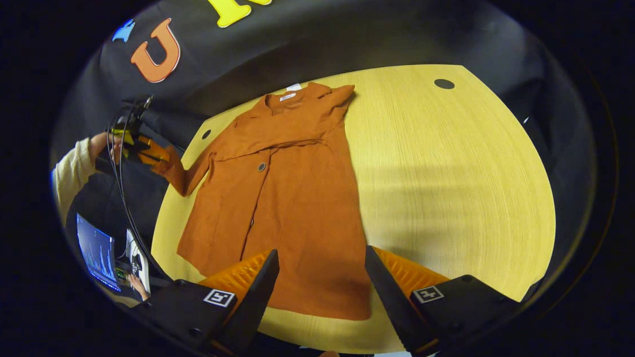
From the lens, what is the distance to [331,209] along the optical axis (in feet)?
0.89

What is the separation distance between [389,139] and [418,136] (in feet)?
0.19

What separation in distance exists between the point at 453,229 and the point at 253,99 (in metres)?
0.75

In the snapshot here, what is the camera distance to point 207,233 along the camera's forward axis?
0.34 meters

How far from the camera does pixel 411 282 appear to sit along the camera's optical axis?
0.08 m

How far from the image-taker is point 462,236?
178 mm

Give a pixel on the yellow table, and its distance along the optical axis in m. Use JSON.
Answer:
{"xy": [456, 192], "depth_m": 0.212}

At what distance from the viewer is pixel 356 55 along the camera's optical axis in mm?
408

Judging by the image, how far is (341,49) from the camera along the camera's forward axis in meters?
0.39

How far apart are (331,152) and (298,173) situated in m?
0.08

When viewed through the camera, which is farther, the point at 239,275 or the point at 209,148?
the point at 209,148

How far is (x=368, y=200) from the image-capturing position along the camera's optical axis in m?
0.27

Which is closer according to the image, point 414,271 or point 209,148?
point 414,271

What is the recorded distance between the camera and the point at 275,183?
34.1 cm

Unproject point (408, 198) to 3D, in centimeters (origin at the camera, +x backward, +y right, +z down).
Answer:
(-24.3, 13.4, 3.3)

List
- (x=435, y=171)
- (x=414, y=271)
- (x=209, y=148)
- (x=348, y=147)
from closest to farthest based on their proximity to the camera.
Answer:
(x=414, y=271) < (x=435, y=171) < (x=348, y=147) < (x=209, y=148)

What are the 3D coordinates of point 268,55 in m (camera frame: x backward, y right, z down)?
(-0.404, -0.148, -0.410)

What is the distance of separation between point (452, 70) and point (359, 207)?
552 millimetres
